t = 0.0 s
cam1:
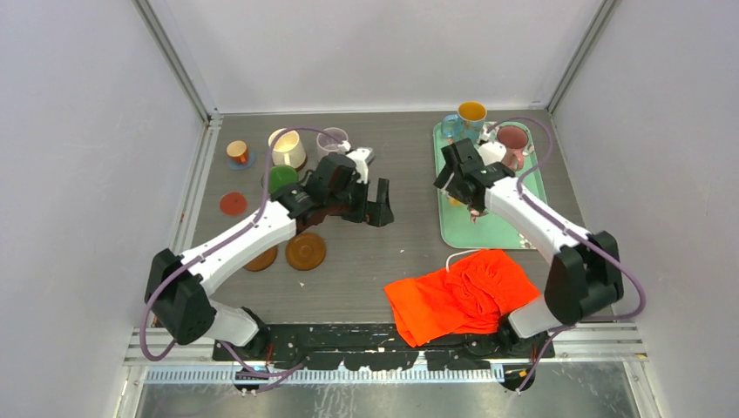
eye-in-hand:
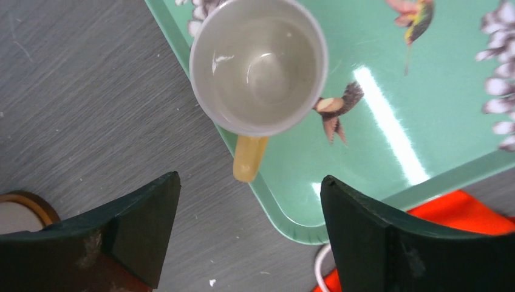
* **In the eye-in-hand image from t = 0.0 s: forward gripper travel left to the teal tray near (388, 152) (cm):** 7.3
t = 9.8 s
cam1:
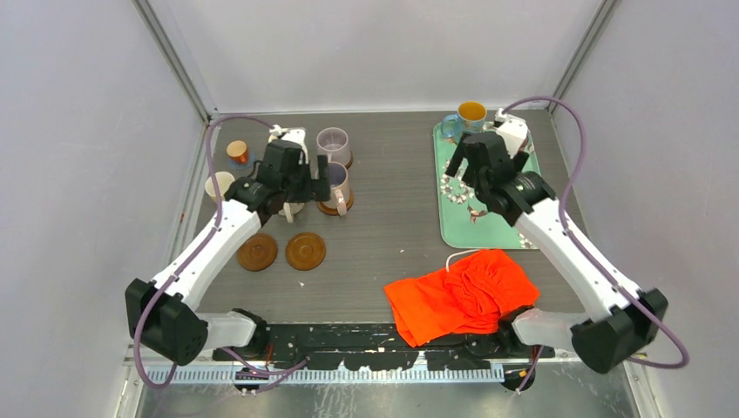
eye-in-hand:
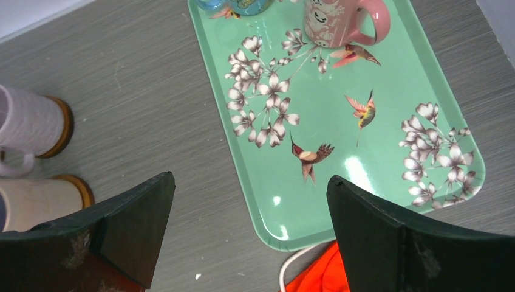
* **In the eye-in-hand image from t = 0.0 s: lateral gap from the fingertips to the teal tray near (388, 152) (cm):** right by 12.9
